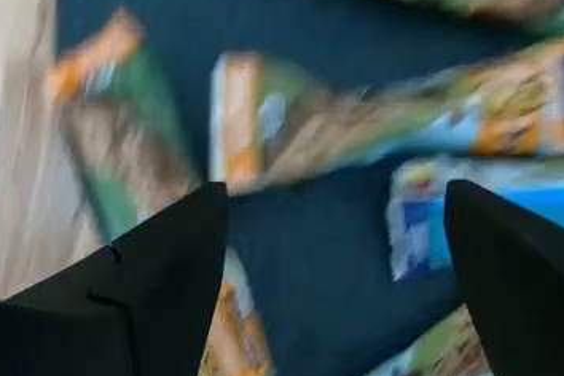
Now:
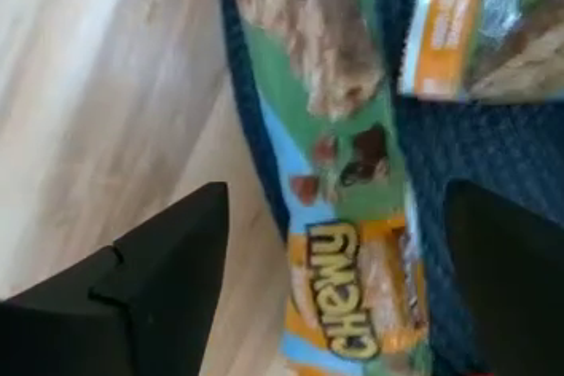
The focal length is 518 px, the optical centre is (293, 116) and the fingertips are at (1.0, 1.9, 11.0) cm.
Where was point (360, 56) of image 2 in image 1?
[171, 169]
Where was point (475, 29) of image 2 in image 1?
[258, 131]
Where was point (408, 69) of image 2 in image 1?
[216, 169]
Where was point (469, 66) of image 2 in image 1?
[261, 158]
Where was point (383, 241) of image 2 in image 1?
[223, 301]
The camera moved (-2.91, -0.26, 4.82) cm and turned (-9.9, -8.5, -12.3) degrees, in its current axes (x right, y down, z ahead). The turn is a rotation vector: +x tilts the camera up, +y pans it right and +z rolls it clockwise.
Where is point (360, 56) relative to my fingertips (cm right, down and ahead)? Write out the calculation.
Same point in image 1: (171, 169)
Lens distortion: small
With the camera's turn undone = (171, 169) rotated by (9.9, 8.5, 12.3) degrees = (251, 61)
Shift in x = 251 - 360 = -109 px
Pixels from centre = 251 - 293 = -42 px
Depth = (focal length * move right - pixels from centre * move ahead) / shift = (518 * (-2.91) - (-42) * 4.82) / (-109) = (-1507.38 - (-202.44)) / (-109) = -1304.94 / (-109) = 12.0 cm
Right of the camera = (x - centre x) * depth / focal length = (360 - 293) * 12.0 / 518 = 1.6 cm
Down from the camera = (y - centre y) * depth / focal length = (56 - 116) * 12.0 / 518 = -1.4 cm
Offset = (right, down, depth) - fingertips = (1.6, -1.4, 12.0) - (1.0, 1.9, 11.0) = (0.6, -3.3, 1.0) cm
Between the fingers? no
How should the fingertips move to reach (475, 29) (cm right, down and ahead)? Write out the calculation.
Same point in image 1: (258, 131)
Lens distortion: small
With the camera's turn undone = (258, 131) rotated by (9.9, 8.5, 12.3) degrees = (342, 42)
Shift in x = 342 - 475 = -133 px
Pixels from centre = 342 - 293 = 49 px
Depth = (focal length * move right - pixels from centre * move ahead) / shift = (518 * (-2.91) - 49 * 4.82) / (-133) = (-1507.38 - 236.18) / (-133) = -1743.56 / (-133) = 13.1 cm
Right of the camera = (x - centre x) * depth / focal length = (475 - 293) * 13.1 / 518 = 4.6 cm
Down from the camera = (y - centre y) * depth / focal length = (29 - 116) * 13.1 / 518 = -2.2 cm
Offset = (right, down, depth) - fingertips = (4.6, -2.2, 13.1) - (1.0, 1.9, 11.0) = (3.6, -4.1, 2.1) cm
Between the fingers? no
